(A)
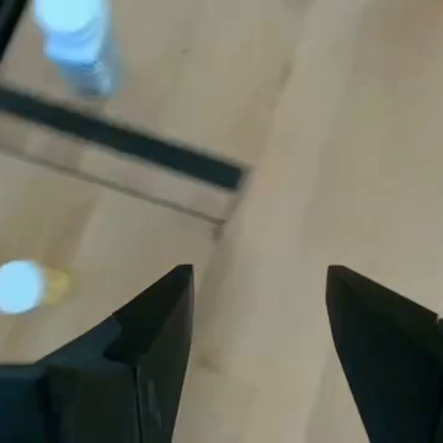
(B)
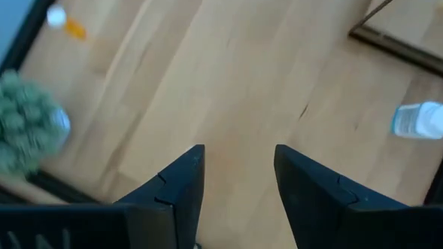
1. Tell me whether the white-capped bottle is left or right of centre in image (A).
left
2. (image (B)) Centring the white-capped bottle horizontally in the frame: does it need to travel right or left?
left
